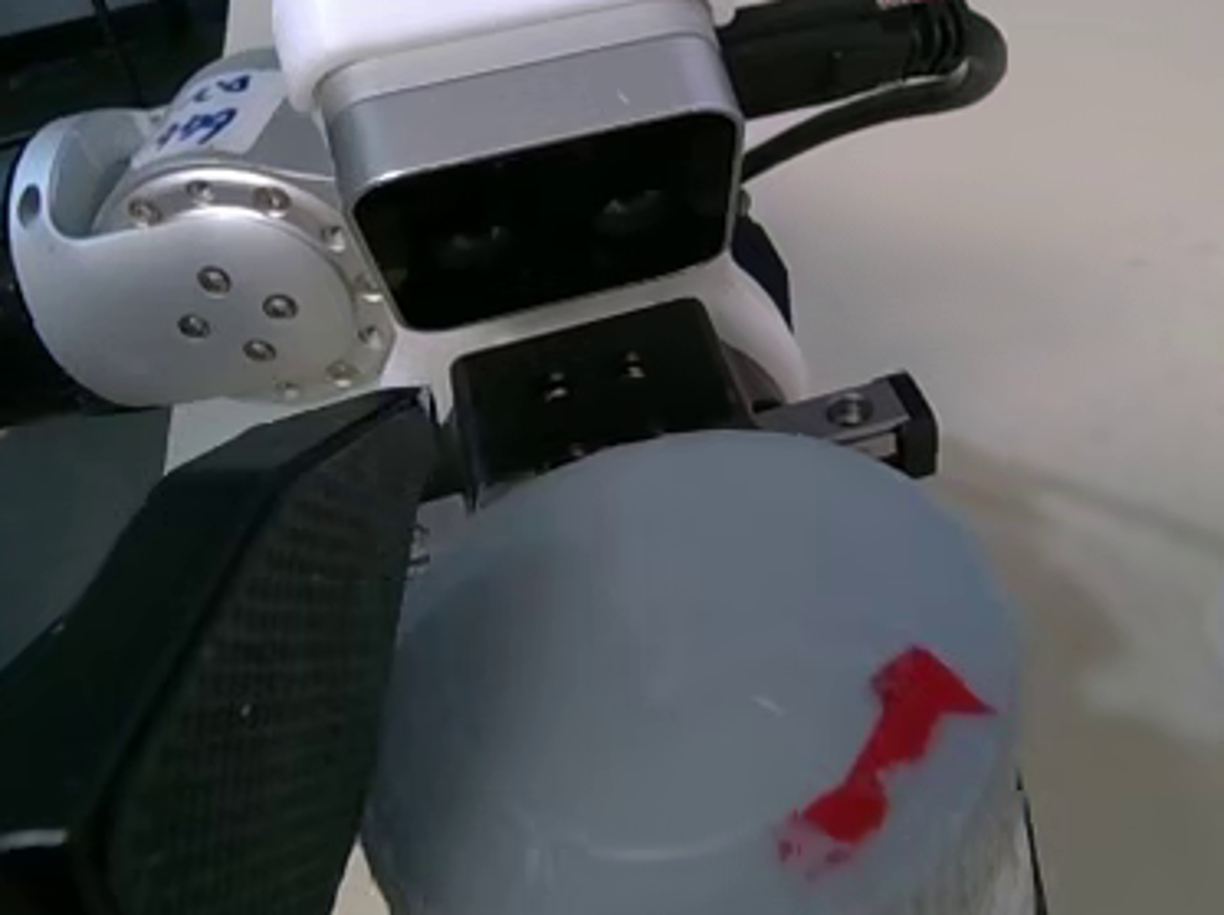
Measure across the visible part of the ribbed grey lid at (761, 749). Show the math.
Real size ≈ 4.3 cm
Edges: (382, 749), (1012, 749)
Size in the image = 1012 − 382 = 630 px
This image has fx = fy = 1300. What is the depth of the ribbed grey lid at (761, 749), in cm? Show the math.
Distance from the camera = focal length × real size / size in the image = 1300 × 4.3 / 630 = 8.9 cm
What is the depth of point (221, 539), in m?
0.070
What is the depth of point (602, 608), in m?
0.092
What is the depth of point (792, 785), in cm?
7.9
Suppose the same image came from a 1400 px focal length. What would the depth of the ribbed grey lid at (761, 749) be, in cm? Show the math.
Distance from the camera = focal length × real size / size in the image = 1400 × 4.3 / 630 = 9.6 cm
